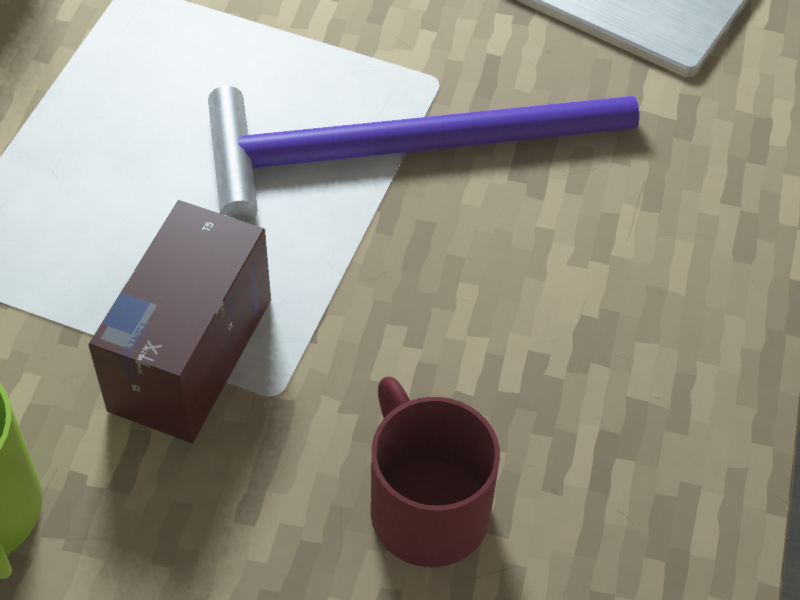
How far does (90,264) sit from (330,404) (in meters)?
0.205

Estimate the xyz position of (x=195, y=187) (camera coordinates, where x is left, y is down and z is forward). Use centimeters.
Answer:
(15.0, -8.2, 108.3)

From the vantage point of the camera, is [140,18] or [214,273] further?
[140,18]

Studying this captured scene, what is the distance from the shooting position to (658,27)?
3.842 feet

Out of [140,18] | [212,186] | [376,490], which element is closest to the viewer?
[376,490]

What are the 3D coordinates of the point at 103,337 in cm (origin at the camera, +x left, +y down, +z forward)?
(18.2, 2.3, 90.8)

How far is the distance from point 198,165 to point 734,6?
44.8cm

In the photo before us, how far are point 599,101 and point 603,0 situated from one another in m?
0.123

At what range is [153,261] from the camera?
94.2 centimetres

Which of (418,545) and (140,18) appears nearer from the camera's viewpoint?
(418,545)

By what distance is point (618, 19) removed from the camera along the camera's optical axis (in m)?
1.175

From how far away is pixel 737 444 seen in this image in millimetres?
972

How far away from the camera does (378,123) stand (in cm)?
108.9

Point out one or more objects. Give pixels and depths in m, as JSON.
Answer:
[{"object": "box", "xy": [182, 320], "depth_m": 0.917}]

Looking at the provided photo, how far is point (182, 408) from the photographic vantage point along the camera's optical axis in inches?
36.44

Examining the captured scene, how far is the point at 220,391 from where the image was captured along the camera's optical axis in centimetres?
98.2

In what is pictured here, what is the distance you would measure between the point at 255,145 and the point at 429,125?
5.05 inches

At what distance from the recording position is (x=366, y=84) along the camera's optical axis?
1144mm
